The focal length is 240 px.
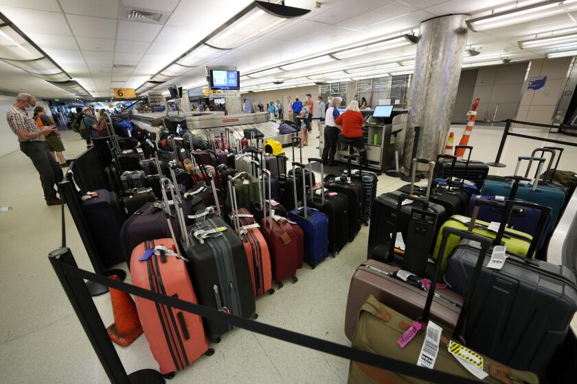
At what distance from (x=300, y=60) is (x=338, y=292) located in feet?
30.1

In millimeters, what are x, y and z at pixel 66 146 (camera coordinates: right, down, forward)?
(-9661, -1992, 10273)

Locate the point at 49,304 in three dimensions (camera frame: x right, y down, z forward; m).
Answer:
(-2.04, 0.97, 2.02)

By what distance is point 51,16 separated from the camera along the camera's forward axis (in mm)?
3855

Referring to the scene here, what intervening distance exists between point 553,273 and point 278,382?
1567 millimetres

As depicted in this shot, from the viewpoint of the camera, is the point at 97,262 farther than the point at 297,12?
No

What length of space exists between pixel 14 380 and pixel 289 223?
2063 millimetres

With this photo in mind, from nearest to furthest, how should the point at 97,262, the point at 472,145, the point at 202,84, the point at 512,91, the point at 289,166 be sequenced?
the point at 97,262, the point at 289,166, the point at 472,145, the point at 512,91, the point at 202,84

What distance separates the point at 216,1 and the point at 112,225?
3.60m

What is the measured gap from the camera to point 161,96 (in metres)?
24.8

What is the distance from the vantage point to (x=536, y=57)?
10289mm

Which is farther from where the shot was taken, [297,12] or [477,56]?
[477,56]

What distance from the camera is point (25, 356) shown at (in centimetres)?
162

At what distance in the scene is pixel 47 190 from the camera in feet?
13.3

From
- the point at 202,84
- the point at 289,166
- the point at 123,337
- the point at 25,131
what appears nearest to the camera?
the point at 123,337

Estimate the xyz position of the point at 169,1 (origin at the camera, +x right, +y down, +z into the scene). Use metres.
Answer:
(-1.81, -2.90, 3.59)

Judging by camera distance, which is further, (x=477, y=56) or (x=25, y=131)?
(x=477, y=56)

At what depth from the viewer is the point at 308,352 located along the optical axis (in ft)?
5.26

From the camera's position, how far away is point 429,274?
5.10 ft

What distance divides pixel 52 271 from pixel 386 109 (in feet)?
19.5

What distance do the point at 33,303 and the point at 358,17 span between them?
6103 millimetres

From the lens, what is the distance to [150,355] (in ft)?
5.32

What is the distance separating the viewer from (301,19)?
4559mm
